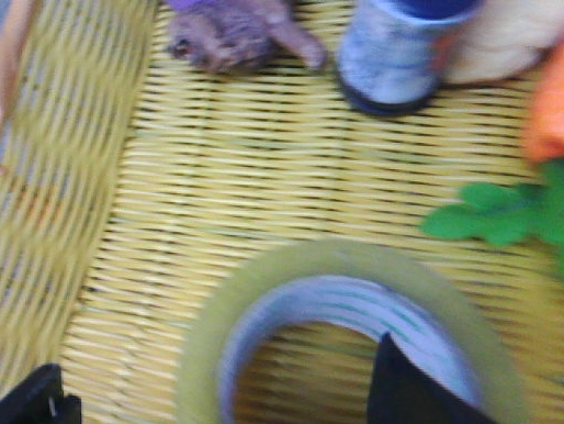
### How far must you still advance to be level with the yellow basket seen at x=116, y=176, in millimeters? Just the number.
174

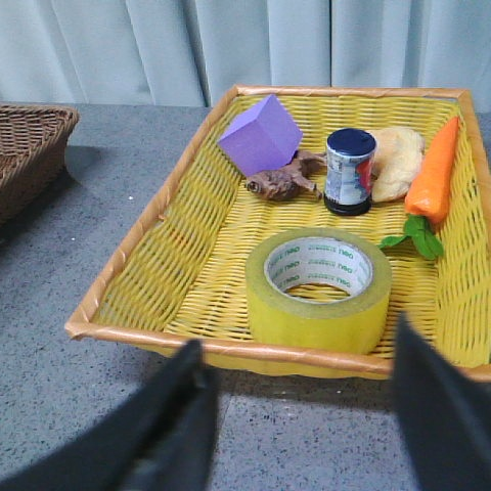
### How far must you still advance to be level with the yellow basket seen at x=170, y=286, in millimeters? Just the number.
282

